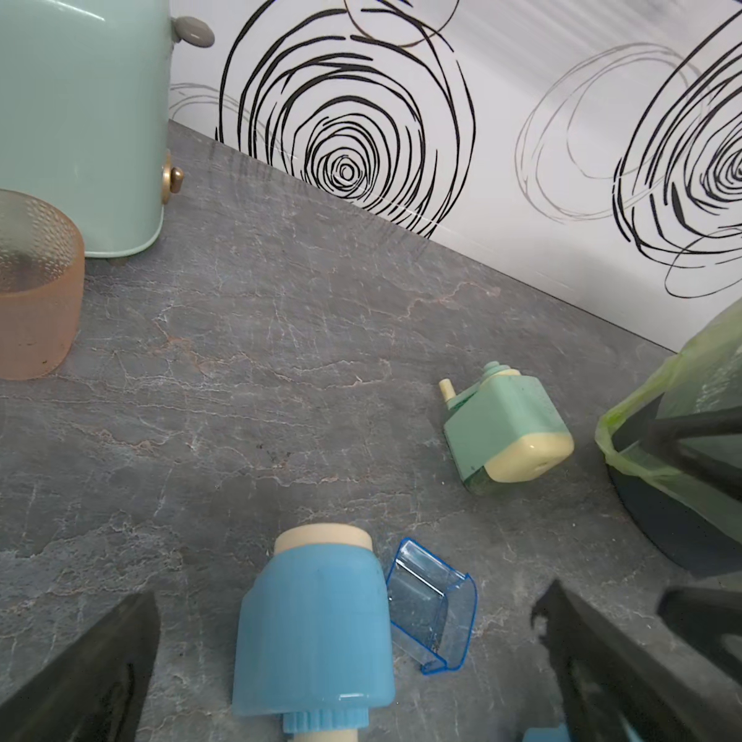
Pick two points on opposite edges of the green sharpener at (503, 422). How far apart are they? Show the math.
True span: about 8.5 cm
Opposite edges: (448, 443), (553, 405)
Apparent span = sqrt((553 - 448)^2 + (443 - 405)^2) = 112 px
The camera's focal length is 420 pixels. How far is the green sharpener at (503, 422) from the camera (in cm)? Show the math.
Depth = focal length * true span / apparent span = 420 * 8.5 / 112 = 31.9 cm
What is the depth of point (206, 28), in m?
0.267
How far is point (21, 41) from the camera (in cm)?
20.0
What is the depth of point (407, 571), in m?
0.283
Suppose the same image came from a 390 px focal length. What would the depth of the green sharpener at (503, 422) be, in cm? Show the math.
Depth = focal length * true span / apparent span = 390 * 8.5 / 112 = 29.6 cm
